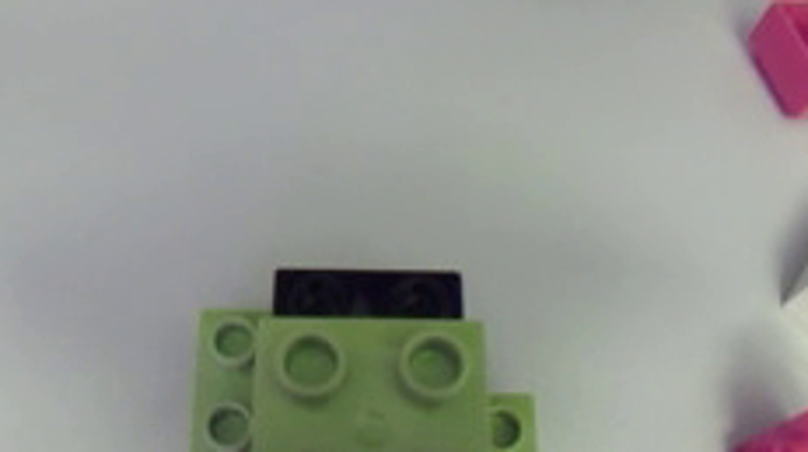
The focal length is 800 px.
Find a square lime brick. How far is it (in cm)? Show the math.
Position in the image: (369, 401)
Endpoints: (253, 436), (487, 436)
Apparent size = 487 - 253 = 234 px
Real size ~ 3.0 cm
Distance = focal length * real size / apparent size = 800 * 3.0 / 234 = 10.3 cm
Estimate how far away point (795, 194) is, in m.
0.20
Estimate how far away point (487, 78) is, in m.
0.21
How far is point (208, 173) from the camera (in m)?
0.18
